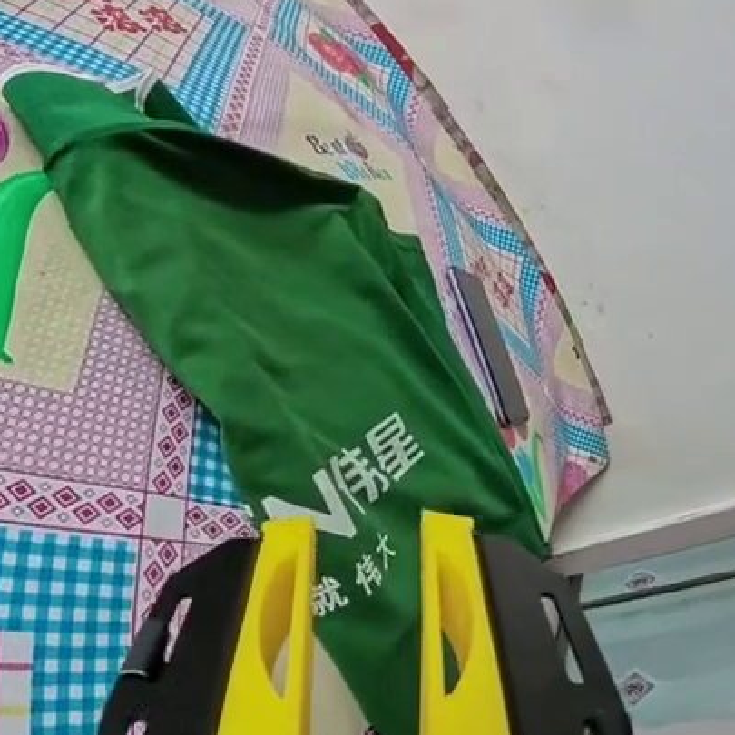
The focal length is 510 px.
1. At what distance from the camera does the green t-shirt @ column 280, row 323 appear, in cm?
29.2 centimeters
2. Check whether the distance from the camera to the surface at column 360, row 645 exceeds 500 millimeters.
no
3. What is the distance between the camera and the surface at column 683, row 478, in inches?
32.8 inches
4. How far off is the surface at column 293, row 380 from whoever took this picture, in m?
0.276 meters
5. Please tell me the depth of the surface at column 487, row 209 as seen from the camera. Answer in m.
0.792 meters
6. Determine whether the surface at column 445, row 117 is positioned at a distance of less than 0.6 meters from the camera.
no
